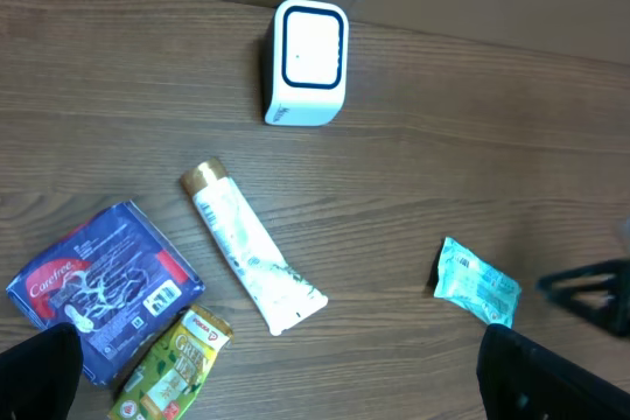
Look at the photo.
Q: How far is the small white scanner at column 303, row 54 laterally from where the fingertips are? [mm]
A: Right: 33 millimeters.
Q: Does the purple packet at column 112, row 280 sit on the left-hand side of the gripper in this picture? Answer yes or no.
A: Yes.
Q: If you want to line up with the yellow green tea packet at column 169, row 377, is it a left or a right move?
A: Left.
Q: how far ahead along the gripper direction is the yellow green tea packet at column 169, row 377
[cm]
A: 18.5 centimeters.
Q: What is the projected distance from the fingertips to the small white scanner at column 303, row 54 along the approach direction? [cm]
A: 38.4 centimeters.
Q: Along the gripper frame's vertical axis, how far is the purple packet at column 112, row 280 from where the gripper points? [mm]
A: Down: 138 millimeters.
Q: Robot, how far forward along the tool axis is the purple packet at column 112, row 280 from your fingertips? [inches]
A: 8.4 inches.
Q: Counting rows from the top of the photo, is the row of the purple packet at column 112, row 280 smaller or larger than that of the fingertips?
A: Smaller.
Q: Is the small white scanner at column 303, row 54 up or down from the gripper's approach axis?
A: Up.
